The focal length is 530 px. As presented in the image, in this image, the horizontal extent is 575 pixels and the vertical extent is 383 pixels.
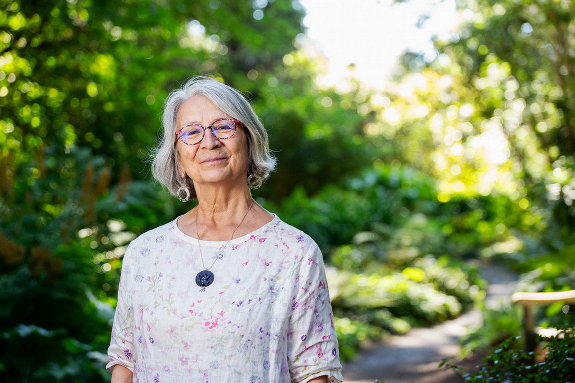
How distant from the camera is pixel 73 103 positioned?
7695 millimetres

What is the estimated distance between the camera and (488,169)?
66.7 feet

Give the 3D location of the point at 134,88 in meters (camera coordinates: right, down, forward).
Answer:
(-2.33, -1.57, 8.13)

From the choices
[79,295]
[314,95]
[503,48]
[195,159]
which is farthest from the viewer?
[314,95]

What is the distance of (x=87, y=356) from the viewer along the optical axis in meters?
3.74

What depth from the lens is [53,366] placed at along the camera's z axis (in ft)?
11.8

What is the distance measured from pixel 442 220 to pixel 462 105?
16.2ft

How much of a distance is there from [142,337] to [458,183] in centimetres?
1920

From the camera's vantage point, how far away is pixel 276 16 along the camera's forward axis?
716 inches

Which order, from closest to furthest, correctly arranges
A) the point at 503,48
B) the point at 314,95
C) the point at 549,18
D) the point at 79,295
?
the point at 79,295, the point at 549,18, the point at 503,48, the point at 314,95

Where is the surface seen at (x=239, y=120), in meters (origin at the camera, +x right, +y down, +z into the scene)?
(-0.17, -0.25, 1.86)

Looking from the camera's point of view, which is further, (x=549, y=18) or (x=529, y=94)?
(x=529, y=94)

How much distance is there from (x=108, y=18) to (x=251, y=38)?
4.29m

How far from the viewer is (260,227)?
1.88 meters

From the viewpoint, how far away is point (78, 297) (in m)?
4.23

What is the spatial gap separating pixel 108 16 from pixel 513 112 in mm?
11750

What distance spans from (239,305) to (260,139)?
0.62m

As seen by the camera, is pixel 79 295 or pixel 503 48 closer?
pixel 79 295

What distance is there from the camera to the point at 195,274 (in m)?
1.80

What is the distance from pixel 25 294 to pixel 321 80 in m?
19.0

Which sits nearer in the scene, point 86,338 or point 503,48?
point 86,338

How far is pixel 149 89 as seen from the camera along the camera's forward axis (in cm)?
878

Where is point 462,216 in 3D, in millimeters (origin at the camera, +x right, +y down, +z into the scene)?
(5195, 732, 15805)
